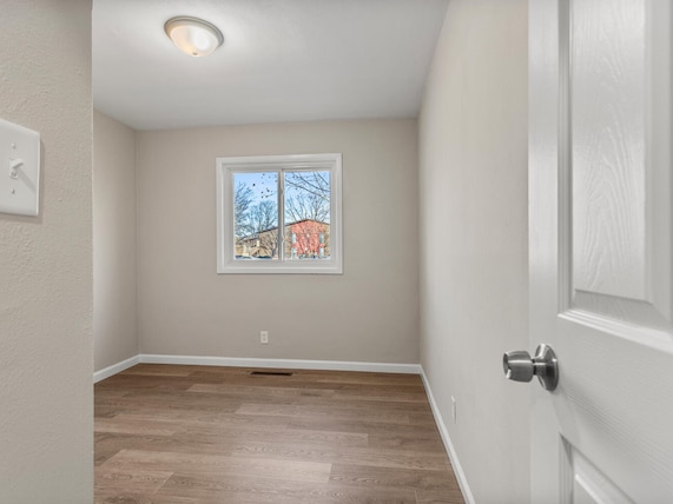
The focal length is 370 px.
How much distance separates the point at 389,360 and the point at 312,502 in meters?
2.00

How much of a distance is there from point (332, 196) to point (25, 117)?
3170 mm

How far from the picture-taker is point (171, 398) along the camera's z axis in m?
2.89

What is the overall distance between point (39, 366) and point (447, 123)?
6.50 feet

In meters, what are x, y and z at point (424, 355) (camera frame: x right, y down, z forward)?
(0.74, 0.87, 3.14)

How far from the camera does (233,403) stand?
2781 mm

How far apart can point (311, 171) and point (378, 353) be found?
1919 mm

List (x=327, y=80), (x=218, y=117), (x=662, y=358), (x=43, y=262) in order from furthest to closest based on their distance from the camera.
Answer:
(x=218, y=117)
(x=327, y=80)
(x=43, y=262)
(x=662, y=358)

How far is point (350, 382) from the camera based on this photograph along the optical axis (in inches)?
128

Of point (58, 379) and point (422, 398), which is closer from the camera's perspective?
point (58, 379)

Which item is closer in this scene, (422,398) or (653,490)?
(653,490)

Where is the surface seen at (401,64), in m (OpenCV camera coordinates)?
(0.44, -1.28, 2.53)

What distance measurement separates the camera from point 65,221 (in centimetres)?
67

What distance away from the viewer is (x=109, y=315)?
3.47 m

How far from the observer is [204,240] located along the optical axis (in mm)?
3768

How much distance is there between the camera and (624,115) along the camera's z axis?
1.33 ft

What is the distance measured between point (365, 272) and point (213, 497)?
227 centimetres

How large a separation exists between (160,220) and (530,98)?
3818 millimetres

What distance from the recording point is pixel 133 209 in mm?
3798

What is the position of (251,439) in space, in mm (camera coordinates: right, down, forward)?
(-504, 1115, 2213)

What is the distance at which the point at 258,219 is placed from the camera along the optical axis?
385 centimetres

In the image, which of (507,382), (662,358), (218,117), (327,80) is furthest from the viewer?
(218,117)
